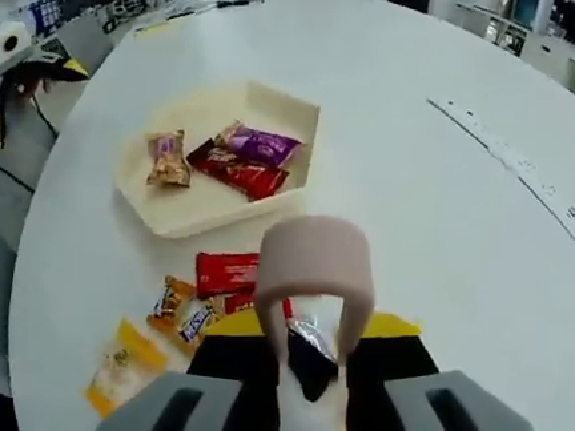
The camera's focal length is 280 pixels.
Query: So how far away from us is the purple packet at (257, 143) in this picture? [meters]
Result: 0.257 m
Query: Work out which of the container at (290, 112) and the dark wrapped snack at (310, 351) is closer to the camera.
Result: the dark wrapped snack
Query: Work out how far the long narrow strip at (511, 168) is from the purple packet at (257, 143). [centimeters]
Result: 29.2 cm
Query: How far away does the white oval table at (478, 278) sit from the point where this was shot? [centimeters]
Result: 17.9 cm
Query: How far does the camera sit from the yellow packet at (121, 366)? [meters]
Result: 0.144 m
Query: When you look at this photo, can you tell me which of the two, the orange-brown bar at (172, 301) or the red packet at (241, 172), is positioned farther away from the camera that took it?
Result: the red packet
